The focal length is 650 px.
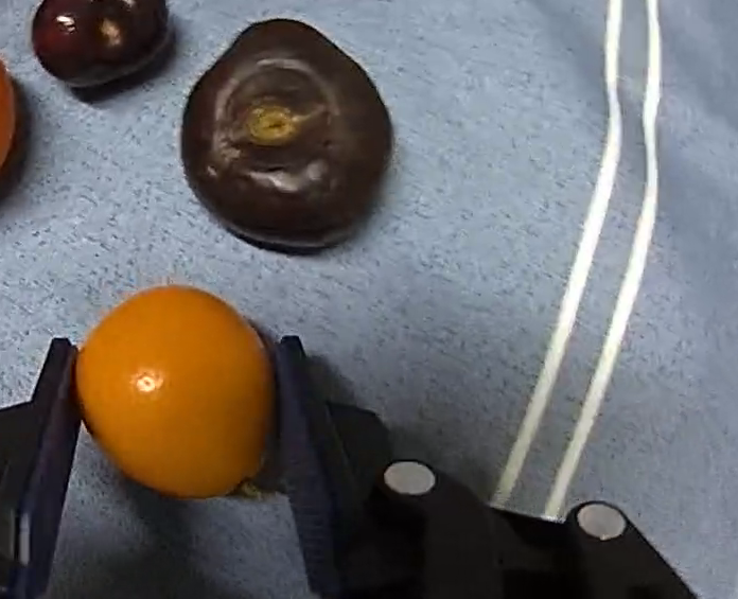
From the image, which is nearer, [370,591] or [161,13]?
[370,591]

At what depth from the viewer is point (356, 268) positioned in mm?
143

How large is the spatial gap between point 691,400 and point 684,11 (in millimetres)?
111

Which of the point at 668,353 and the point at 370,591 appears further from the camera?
the point at 668,353

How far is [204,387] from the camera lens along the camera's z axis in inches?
3.93

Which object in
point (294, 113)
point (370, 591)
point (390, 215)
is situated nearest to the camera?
point (370, 591)

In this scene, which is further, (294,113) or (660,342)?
(660,342)

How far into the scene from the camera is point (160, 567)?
12.5 centimetres

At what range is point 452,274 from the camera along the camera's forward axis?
145mm

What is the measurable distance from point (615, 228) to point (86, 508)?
13.5cm

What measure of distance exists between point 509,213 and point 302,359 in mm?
65

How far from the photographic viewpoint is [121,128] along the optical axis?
0.139 m

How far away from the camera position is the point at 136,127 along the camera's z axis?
0.459 feet

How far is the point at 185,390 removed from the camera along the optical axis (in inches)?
3.88

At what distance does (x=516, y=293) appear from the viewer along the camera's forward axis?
0.146 meters

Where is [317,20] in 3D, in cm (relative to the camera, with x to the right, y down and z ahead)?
(-1.1, -6.9, 15.2)

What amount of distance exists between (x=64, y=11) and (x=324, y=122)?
0.203 feet

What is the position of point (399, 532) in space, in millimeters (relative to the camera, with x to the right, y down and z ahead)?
(5, 30, 80)

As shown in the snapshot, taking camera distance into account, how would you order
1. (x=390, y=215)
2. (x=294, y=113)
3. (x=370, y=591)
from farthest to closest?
1. (x=390, y=215)
2. (x=294, y=113)
3. (x=370, y=591)

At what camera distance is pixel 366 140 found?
12.6cm

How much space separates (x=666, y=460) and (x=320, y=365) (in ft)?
0.290

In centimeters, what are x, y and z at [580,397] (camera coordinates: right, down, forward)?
(4.9, 2.3, 14.3)

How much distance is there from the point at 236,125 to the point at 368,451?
0.070 metres
